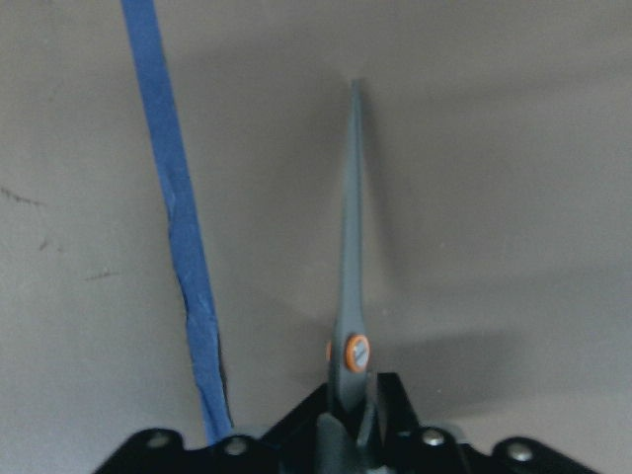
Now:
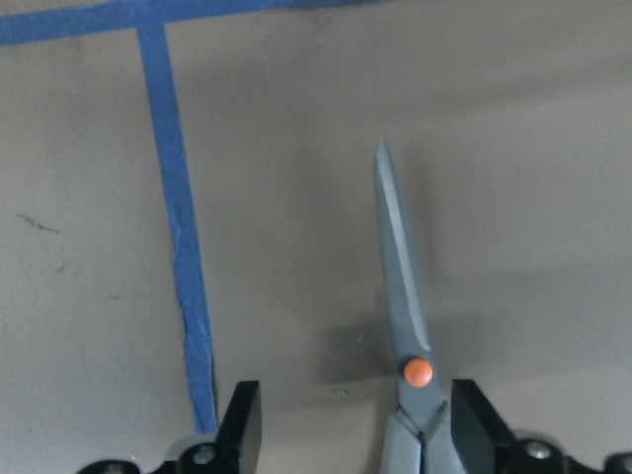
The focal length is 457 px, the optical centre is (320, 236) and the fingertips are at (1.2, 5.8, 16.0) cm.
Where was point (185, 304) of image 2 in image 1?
[184, 280]
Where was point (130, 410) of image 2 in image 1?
[131, 400]
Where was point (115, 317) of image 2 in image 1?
[107, 297]
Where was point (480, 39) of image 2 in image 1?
out of view
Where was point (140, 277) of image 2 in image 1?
[133, 251]
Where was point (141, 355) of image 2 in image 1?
[139, 337]
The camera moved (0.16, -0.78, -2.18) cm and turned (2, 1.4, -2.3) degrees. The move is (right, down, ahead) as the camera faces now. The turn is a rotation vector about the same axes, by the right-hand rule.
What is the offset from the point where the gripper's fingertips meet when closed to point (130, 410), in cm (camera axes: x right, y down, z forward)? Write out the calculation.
In image 1: (131, 400)
Lens distortion: small
Without the rotation = (131, 400) rotated by (-2, -1.4, 2.3) degrees = (108, 412)
Disparity in x = 108 - 130 = -22 px
Pixels from centre = 108 - 320 = -212 px
Depth = (focal length * move right - pixels from centre * move ahead) / disparity = (457 * 0.16 - (-212) * (-2.18)) / (-22) = (73.12 - 462.16) / (-22) = -389.04 / (-22) = 17.7 cm
Right of the camera = (x - centre x) * depth / focal length = (130 - 320) * 17.7 / 457 = -7.4 cm
Down from the camera = (y - centre y) * depth / focal length = (410 - 236) * 17.7 / 457 = 6.7 cm
Offset = (right, down, depth) - fingertips = (-7.4, 6.7, 17.7) - (1.2, 5.8, 16.0) = (-8.6, 0.9, 1.7) cm
Would the fingertips close on that exact spot? no
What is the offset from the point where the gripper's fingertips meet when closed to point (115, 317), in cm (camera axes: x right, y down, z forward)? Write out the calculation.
In image 1: (107, 297)
Lens distortion: small
Without the rotation = (107, 297) rotated by (-2, -1.4, 2.3) degrees = (89, 305)
Disparity in x = 89 - 115 = -26 px
Pixels from centre = 89 - 320 = -231 px
Depth = (focal length * move right - pixels from centre * move ahead) / disparity = (457 * 0.16 - (-231) * (-2.18)) / (-26) = (73.12 - 503.58) / (-26) = -430.46 / (-26) = 16.6 cm
Right of the camera = (x - centre x) * depth / focal length = (115 - 320) * 16.6 / 457 = -7.4 cm
Down from the camera = (y - centre y) * depth / focal length = (317 - 236) * 16.6 / 457 = 2.9 cm
Offset = (right, down, depth) - fingertips = (-7.4, 2.9, 16.6) - (1.2, 5.8, 16.0) = (-8.6, -2.9, 0.6) cm
Would the fingertips close on that exact spot? no
